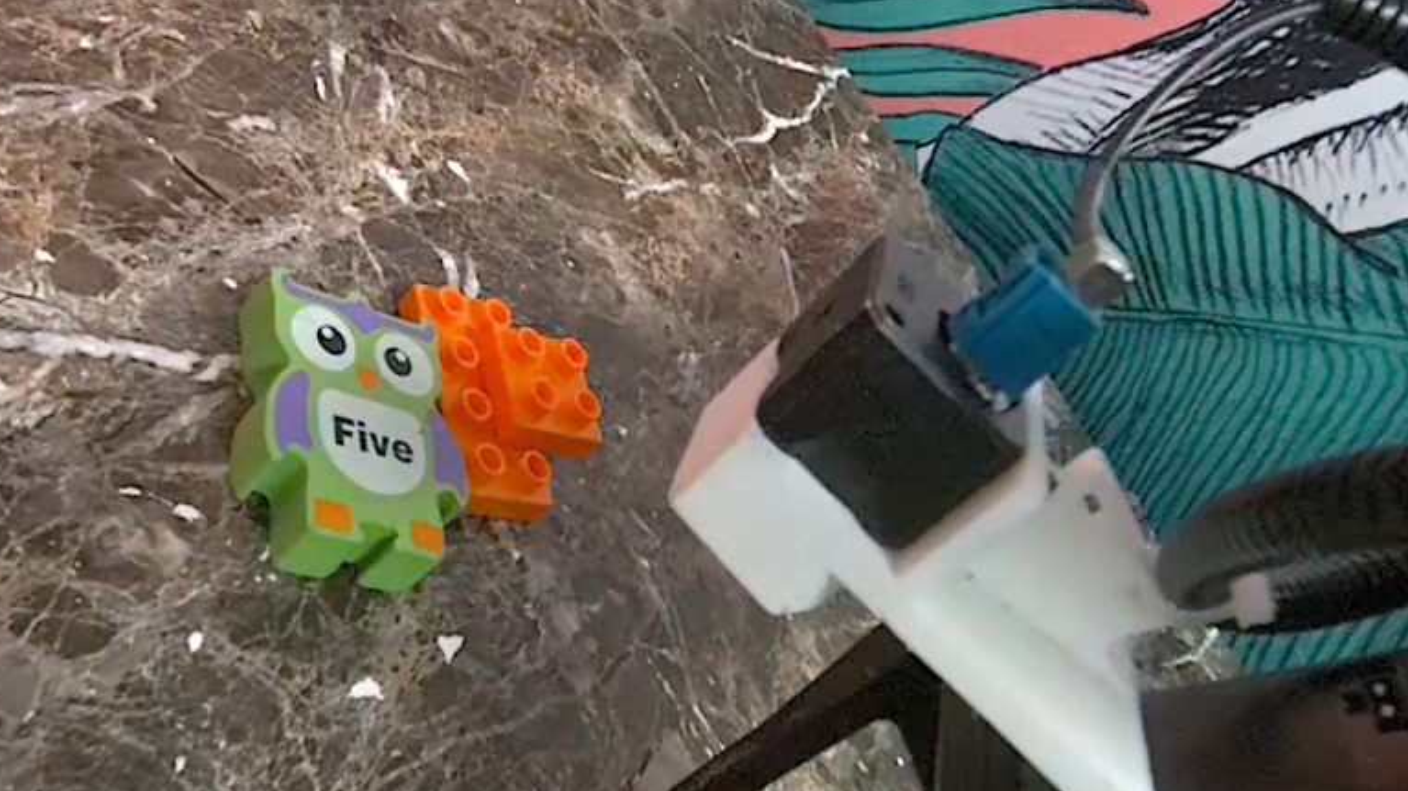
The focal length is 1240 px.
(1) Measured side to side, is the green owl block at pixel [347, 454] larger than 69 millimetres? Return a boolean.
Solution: False
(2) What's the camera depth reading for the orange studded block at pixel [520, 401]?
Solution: Approximately 337 millimetres.
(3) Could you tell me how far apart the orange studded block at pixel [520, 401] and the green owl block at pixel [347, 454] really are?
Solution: Approximately 63 millimetres.
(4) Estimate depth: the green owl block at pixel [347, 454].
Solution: Approximately 288 millimetres.
